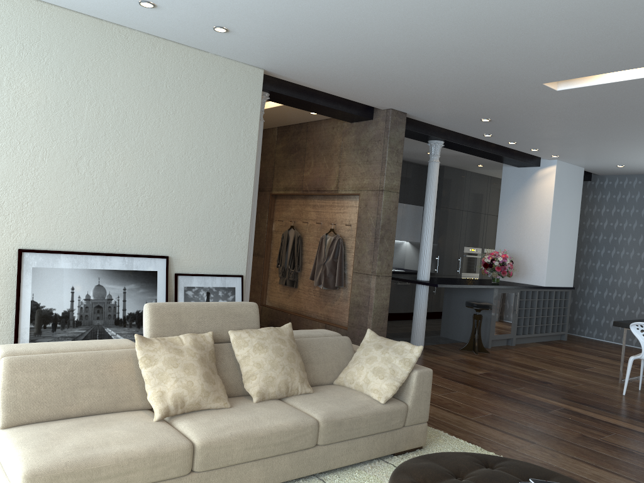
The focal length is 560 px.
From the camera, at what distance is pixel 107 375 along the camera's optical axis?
3036mm

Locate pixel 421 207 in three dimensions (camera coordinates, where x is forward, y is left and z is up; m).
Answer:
(11.02, -1.96, 0.68)

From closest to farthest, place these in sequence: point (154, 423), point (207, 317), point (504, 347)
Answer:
point (154, 423) < point (207, 317) < point (504, 347)

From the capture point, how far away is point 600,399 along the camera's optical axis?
5829mm

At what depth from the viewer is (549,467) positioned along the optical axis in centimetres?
382

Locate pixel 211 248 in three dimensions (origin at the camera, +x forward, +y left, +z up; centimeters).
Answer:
(519, 103, -6)

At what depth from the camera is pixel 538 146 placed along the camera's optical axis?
26.3 feet

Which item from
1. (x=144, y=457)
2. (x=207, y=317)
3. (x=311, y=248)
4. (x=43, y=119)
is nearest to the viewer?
(x=144, y=457)

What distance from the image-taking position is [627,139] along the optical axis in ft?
23.2

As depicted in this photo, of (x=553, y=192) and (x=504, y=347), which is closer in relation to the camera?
(x=504, y=347)

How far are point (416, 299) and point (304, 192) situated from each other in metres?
2.17

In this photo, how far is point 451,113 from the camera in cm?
652

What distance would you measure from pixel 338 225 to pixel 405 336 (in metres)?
2.39

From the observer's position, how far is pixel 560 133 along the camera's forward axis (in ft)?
23.1

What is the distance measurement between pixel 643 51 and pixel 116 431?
14.1ft

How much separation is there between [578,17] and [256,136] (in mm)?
2951

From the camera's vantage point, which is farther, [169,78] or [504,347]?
[504,347]

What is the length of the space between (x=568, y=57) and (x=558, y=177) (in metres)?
5.12

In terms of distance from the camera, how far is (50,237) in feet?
14.1

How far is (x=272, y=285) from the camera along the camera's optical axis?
839cm

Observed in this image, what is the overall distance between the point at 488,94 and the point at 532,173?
4.17 meters

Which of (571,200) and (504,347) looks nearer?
(504,347)

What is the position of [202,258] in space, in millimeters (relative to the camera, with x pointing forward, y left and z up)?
(5135, 1103, -153)
